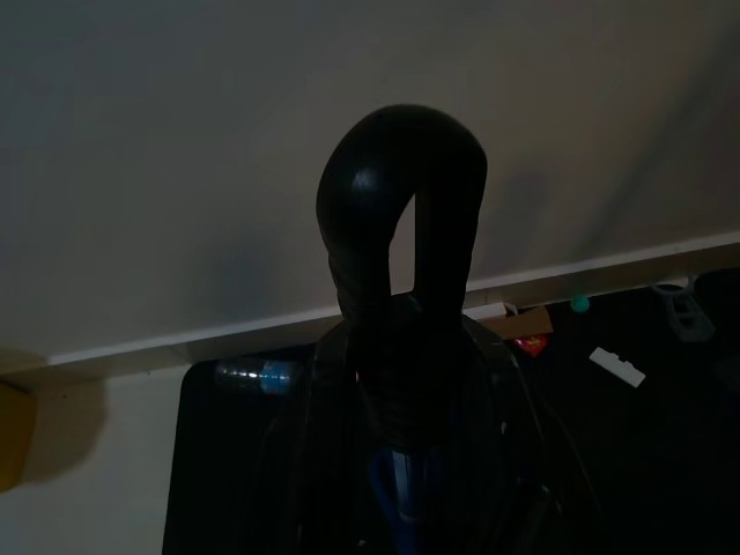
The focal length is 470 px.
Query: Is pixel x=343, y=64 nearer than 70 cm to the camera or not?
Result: Yes
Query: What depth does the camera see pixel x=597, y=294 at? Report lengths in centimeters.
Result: 76.2 cm
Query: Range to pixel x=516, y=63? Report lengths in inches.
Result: 16.9 in
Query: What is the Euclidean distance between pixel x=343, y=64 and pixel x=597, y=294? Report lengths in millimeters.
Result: 567 mm
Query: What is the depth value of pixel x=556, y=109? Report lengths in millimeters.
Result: 476 mm
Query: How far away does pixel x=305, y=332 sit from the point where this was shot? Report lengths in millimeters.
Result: 769 mm
